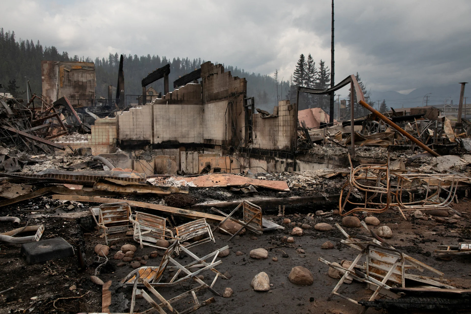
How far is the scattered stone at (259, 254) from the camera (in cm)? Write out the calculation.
Edge pixels: (249, 253), (267, 253)
Real size: about 26.2 cm
Size in pixels = 267 - 249 = 18 px
Focal length: about 290 px
Depth = focal length * real size / size in pixels = 290 * 26.2 / 18 = 422.1 cm
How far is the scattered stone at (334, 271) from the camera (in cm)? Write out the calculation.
Edge pixels: (335, 262), (335, 278)
Real size: about 19.7 cm
Size in pixels = 278 - 262 = 16 px
Depth = focal length * real size / size in pixels = 290 * 19.7 / 16 = 357.1 cm
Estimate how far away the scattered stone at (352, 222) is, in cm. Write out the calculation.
Edge pixels: (341, 221), (360, 221)
Real size: about 33.8 cm
Size in pixels = 360 - 341 = 19 px
Depth = focal length * real size / size in pixels = 290 * 33.8 / 19 = 515.9 cm
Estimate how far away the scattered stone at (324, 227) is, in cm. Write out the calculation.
Edge pixels: (314, 227), (332, 227)
Real size: about 32.8 cm
Size in pixels = 332 - 314 = 18 px
Depth = focal length * real size / size in pixels = 290 * 32.8 / 18 = 528.4 cm
